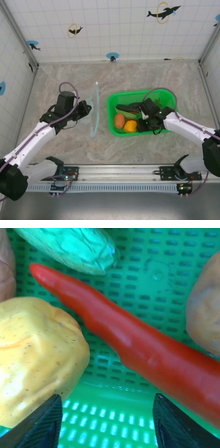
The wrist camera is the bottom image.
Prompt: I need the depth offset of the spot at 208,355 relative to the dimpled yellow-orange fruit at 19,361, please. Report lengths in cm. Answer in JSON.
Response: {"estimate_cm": 5.0}

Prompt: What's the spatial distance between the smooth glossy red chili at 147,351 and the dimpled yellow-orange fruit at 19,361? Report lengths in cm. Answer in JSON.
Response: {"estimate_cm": 7.2}

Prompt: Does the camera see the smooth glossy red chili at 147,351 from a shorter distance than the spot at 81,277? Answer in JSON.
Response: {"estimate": true}

